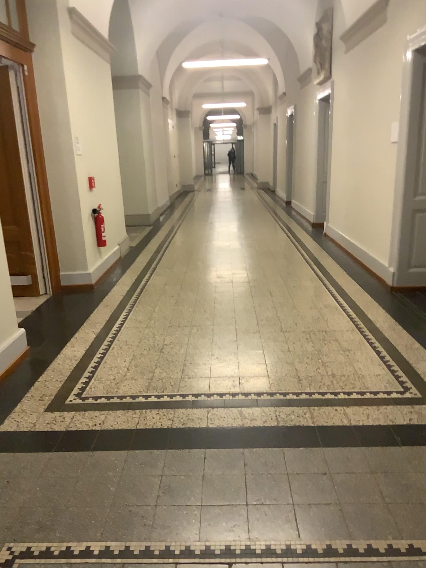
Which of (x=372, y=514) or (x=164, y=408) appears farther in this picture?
(x=164, y=408)

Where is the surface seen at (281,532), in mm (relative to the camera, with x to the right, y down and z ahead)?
(283, 1033, 1905)

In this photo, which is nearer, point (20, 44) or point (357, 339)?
point (357, 339)

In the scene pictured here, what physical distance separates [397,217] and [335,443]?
2813 mm

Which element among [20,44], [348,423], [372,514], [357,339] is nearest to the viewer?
[372,514]

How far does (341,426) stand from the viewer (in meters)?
2.62

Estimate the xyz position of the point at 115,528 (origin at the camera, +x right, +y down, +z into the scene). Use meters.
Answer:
(-0.40, 1.04, 1.95)

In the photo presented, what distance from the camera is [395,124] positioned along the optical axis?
463cm

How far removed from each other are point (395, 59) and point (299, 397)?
3.65 metres

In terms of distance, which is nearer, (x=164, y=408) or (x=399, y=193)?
(x=164, y=408)

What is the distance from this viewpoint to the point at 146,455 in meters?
2.43

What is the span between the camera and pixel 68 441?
2561mm

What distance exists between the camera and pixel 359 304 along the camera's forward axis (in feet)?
15.0

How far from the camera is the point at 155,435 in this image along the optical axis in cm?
260

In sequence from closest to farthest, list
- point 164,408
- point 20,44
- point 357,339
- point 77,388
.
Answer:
1. point 164,408
2. point 77,388
3. point 357,339
4. point 20,44

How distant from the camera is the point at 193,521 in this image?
6.48 feet

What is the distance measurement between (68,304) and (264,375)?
2456 mm

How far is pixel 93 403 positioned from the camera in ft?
9.70

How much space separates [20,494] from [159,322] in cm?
229

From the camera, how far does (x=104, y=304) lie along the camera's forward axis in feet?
15.9

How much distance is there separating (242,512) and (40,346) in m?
2.39

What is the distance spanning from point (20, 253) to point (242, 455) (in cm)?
252

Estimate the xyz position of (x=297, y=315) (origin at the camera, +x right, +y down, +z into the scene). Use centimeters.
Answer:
(80, 35, 439)
